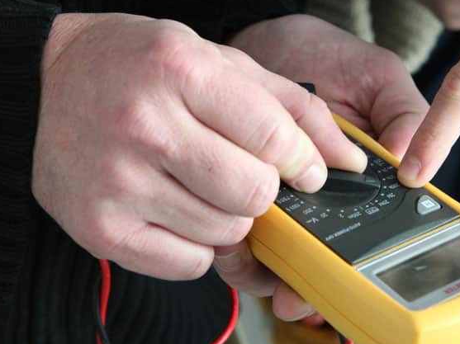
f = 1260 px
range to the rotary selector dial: 0.640 m
